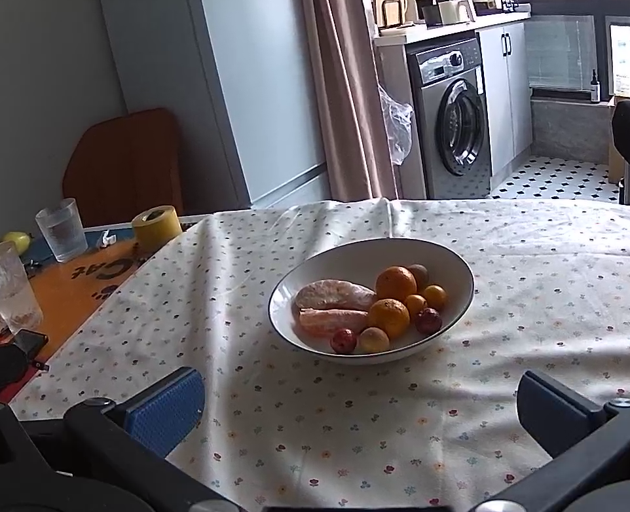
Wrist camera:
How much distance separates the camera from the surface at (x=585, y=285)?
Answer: 0.46 m
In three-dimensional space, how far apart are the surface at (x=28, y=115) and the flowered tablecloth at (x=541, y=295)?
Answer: 1.48 m
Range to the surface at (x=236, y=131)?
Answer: 1.25 m
